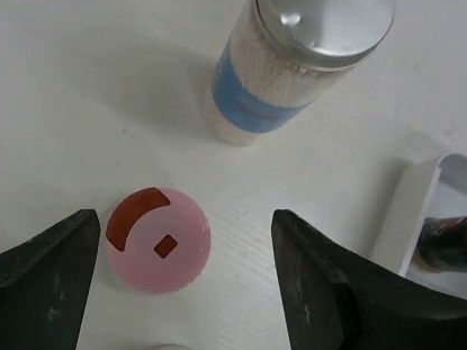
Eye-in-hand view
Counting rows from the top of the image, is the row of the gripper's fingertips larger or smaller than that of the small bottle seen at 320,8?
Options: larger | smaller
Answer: larger
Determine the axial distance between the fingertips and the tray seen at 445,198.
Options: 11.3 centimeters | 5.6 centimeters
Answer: 11.3 centimeters
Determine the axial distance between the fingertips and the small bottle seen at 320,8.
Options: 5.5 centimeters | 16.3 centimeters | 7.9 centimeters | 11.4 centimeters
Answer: 7.9 centimeters
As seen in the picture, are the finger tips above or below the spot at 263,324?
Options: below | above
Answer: above
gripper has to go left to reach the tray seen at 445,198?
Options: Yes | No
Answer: No
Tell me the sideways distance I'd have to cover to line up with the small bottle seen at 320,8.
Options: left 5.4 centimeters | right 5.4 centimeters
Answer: right 5.4 centimeters
